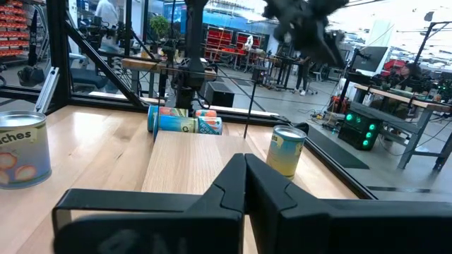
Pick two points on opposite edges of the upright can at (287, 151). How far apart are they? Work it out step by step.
True span ~ 6.2 cm
Endpoints: (270, 146), (299, 155)
Span in the image = sqrt((299 - 270)**2 + (155 - 146)**2) = 30 px
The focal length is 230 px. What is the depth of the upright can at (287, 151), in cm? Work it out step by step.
Distance from the camera = focal length * true span / span in the image = 230 * 6.2 / 30 = 47.5 cm
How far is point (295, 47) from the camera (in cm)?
43.2
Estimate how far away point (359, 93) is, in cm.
382.3
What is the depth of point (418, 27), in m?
3.590
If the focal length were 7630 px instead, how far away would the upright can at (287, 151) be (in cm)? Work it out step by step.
Distance from the camera = focal length * true span / span in the image = 7630 * 6.2 / 30 = 1576.9 cm
